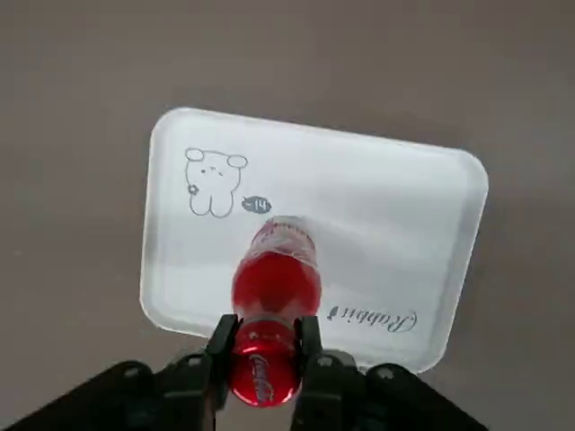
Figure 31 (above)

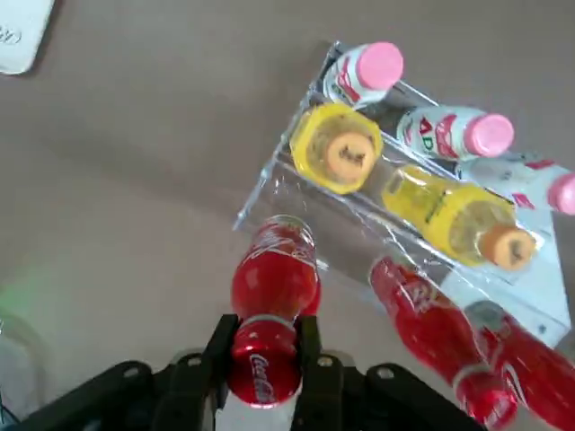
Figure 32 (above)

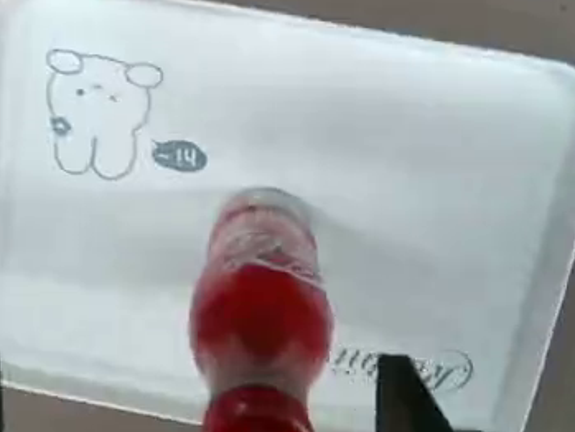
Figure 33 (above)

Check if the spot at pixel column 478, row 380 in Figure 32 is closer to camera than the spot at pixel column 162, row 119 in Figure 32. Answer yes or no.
Yes

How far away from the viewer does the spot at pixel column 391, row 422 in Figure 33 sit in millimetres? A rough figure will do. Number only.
132

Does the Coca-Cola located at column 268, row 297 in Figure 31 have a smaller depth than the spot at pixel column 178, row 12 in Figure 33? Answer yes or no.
Yes

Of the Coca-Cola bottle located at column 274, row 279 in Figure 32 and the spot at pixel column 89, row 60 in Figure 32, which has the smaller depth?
Coca-Cola bottle located at column 274, row 279 in Figure 32

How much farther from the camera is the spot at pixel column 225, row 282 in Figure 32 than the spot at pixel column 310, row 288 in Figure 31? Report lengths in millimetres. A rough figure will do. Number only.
384

